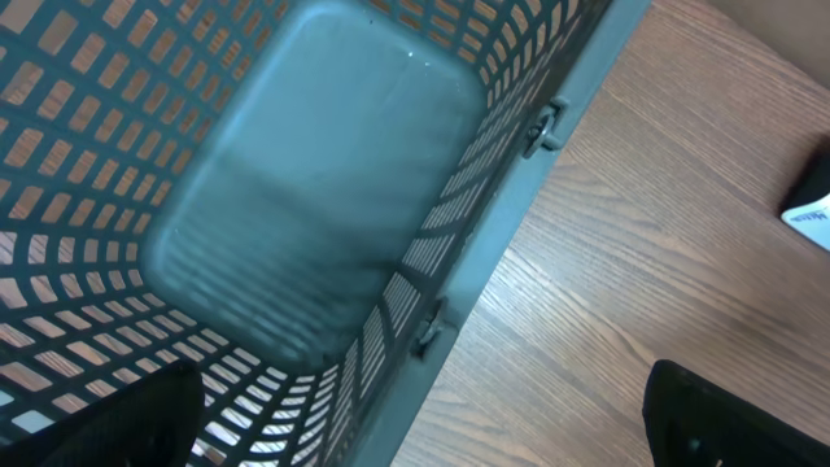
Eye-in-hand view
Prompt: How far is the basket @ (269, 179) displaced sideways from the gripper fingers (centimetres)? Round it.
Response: Left by 15 centimetres

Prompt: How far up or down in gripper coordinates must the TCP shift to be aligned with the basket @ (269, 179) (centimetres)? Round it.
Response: Down by 7 centimetres

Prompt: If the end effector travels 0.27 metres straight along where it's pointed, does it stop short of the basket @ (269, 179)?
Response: Yes

